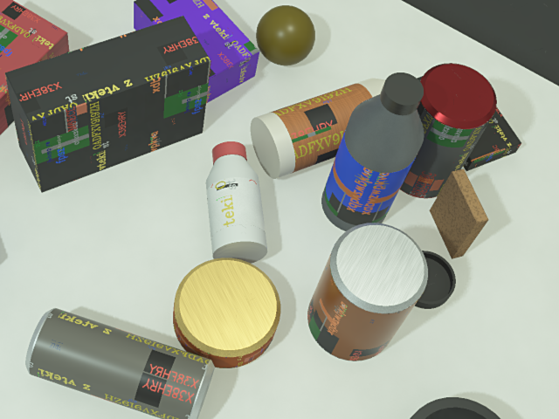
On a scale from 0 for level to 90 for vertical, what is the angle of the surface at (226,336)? 0°
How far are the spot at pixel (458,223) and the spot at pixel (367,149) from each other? 5.1 inches
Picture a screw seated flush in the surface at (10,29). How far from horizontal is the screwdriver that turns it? 90°
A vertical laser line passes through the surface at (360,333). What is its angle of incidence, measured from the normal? 90°
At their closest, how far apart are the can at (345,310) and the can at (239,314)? 1.0 inches
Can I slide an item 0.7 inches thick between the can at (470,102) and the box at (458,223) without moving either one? no
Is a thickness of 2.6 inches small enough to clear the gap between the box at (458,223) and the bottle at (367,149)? no
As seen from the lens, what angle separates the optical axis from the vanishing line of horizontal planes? 60°
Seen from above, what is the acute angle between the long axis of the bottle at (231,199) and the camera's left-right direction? 83°
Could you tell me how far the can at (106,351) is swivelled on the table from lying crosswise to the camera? 17°
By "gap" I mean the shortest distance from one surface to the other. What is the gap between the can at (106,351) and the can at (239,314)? 0.2 inches
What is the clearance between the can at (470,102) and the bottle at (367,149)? 0.5 inches
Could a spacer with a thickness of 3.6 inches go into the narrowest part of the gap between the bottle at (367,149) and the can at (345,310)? no
